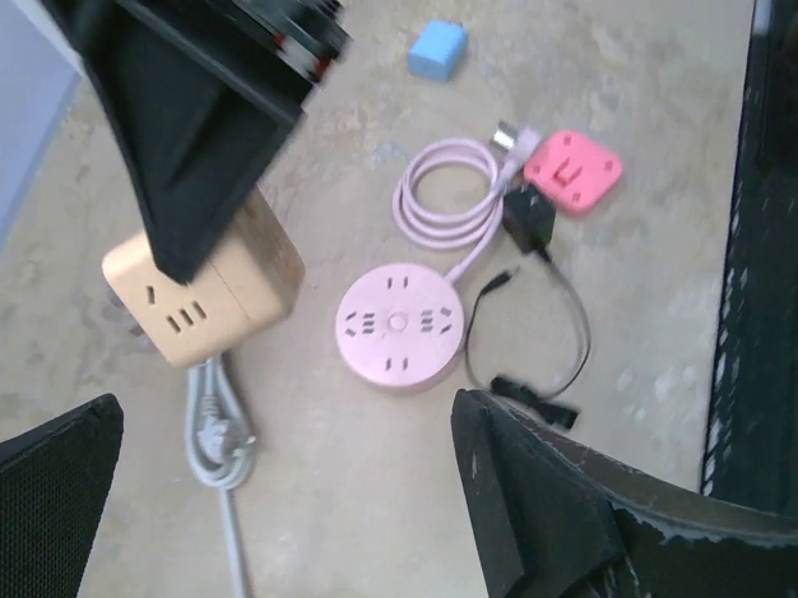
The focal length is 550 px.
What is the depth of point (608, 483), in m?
0.08
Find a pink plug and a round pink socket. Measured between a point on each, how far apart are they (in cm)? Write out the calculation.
Pink plug: at (573, 168), depth ≈ 43.9 cm
Round pink socket: at (400, 318), depth ≈ 42.8 cm
Difference across the image ≈ 18.5 cm
Depth difference = 43.9 − 42.8 = 1.1 cm
Total distance = √(difference across the image² + depth difference²) = √(18.5² + 1.1²) = 18.5 cm
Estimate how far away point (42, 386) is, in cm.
54.5
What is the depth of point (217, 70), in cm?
14.6
